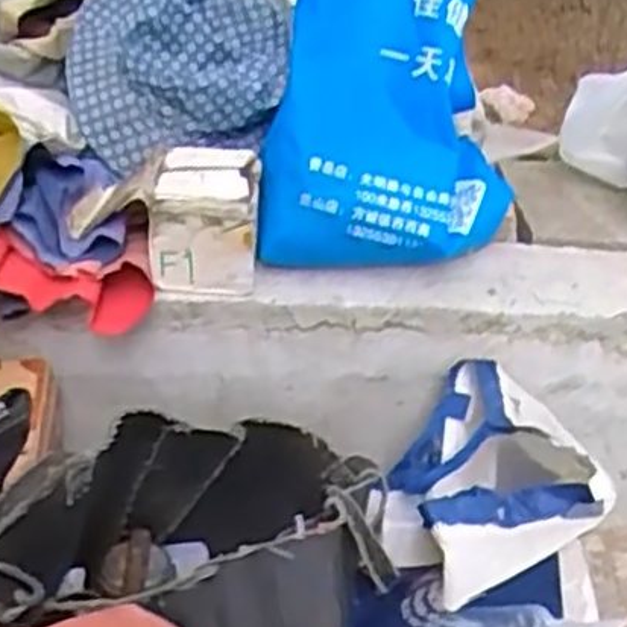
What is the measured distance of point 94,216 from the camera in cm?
103.4

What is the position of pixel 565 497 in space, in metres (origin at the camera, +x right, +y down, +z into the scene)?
(0.192, 0.140, 0.780)

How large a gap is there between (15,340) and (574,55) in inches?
40.13

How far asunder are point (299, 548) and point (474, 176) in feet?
1.461

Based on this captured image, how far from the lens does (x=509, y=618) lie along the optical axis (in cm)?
77.5

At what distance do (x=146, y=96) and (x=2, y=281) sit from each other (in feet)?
0.843

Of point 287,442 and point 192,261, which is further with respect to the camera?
point 192,261

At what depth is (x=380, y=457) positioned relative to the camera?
3.470 ft

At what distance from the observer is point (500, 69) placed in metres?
1.663

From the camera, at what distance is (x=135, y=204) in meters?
0.977

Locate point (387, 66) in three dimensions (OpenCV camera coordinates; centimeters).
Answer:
(6.8, -22.6, 93.1)

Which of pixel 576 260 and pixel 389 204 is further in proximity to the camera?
pixel 576 260

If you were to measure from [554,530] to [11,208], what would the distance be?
1.841 ft

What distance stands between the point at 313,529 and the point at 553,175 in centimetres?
64.7

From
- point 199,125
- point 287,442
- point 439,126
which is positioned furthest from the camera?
point 199,125

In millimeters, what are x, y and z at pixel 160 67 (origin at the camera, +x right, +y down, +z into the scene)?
(-167, -268, 1107)

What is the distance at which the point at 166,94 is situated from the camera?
103.3 cm

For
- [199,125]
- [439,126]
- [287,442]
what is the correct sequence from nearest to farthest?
[287,442], [439,126], [199,125]

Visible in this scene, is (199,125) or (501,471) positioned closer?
(501,471)

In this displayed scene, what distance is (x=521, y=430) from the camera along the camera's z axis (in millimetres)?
912

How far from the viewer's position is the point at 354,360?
0.999 meters

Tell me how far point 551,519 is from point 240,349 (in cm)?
36.2

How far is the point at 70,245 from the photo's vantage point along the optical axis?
1.001 metres
